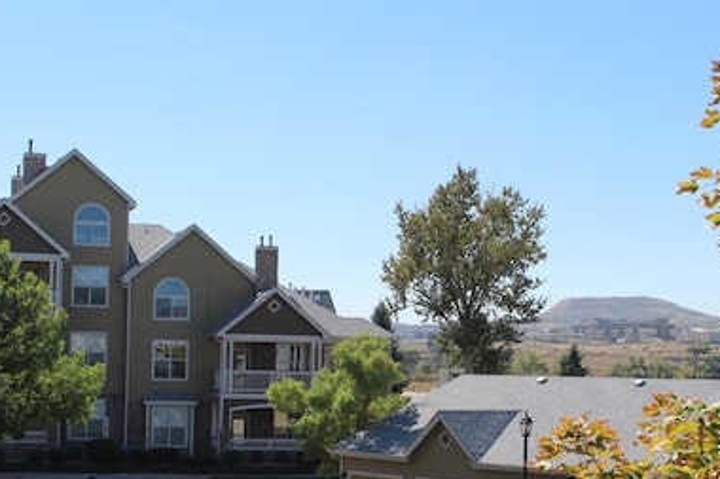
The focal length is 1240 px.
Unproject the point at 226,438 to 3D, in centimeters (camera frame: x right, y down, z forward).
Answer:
(-548, 816, 5062)

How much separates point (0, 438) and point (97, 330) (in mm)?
16685

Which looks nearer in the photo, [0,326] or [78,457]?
[0,326]

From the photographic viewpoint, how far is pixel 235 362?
171 feet

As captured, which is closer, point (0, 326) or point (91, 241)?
point (0, 326)

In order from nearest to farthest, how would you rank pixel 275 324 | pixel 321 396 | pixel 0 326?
pixel 0 326 → pixel 321 396 → pixel 275 324

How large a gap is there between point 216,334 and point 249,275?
344 centimetres

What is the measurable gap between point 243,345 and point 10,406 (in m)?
19.7

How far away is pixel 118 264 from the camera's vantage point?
50303 mm

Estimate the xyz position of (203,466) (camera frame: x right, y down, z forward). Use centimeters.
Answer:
(-633, 920, 4989)

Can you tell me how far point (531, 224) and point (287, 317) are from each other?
58.0ft

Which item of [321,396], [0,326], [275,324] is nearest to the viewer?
[0,326]

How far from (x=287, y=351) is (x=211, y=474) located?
6511 mm

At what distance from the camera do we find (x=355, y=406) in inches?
1673

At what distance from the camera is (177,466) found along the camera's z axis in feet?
162

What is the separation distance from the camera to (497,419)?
37318 millimetres

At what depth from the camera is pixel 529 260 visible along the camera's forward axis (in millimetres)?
63892

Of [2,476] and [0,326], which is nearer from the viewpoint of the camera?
[0,326]

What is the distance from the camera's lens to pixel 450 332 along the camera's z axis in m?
65.2

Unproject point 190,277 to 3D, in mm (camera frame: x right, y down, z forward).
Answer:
(-7041, 1580, 51538)

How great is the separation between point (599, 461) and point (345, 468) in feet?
112

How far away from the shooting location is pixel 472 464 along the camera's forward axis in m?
35.5

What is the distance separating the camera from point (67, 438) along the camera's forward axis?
49305 millimetres
